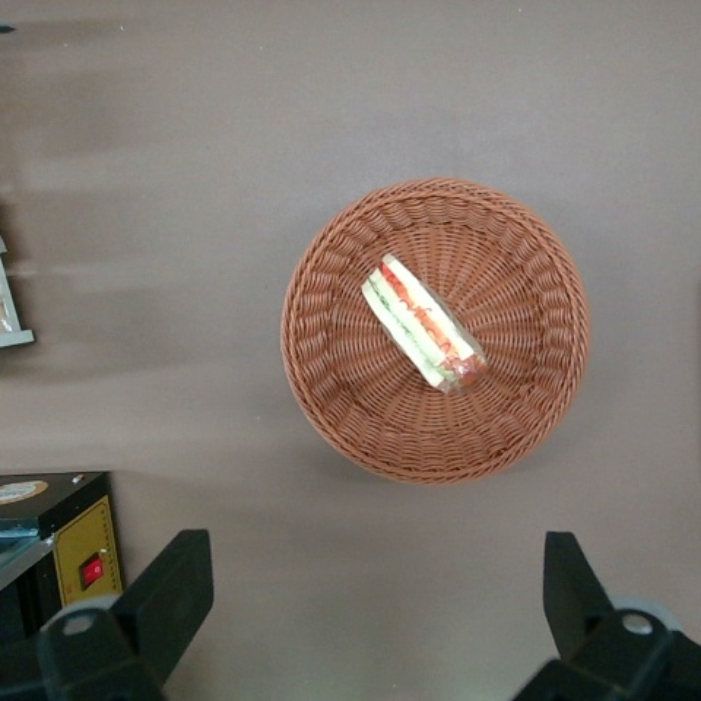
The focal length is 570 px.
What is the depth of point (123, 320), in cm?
58.9
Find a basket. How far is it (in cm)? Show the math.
Position in the image: (338, 402)
Edges: (281, 330), (589, 330)
Apparent size = 589 - 281 = 308 px
Physical size ≈ 29.2 cm
Distance = focal length · physical size / apparent size = 570 · 29.2 / 308 = 54.0 cm
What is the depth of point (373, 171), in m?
0.566
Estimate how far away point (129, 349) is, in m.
0.594
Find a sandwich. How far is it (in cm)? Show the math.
Position in the image: (421, 324)
Edges: (396, 343), (442, 303)
Apparent size = √((442 - 396)² + (343 - 303)²) = 61 px
Physical size ≈ 5.3 cm
Distance = focal length · physical size / apparent size = 570 · 5.3 / 61 = 49.5 cm
